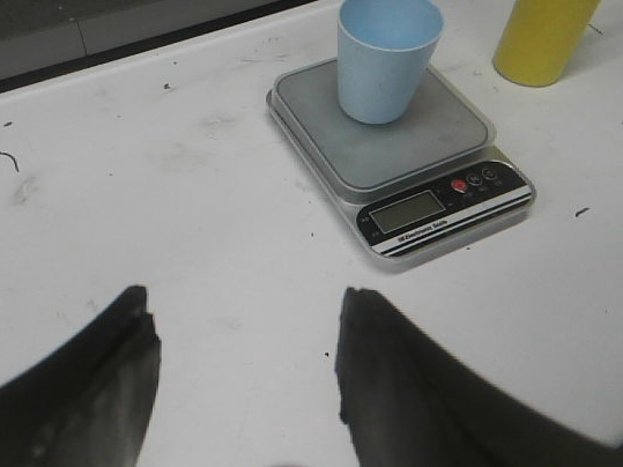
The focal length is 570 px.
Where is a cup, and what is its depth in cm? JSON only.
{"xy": [390, 27], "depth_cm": 44.2}
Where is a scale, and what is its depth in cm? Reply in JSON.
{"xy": [421, 185], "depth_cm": 43.7}
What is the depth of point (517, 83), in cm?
54.5
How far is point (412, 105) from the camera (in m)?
0.471
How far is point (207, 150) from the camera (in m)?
0.492
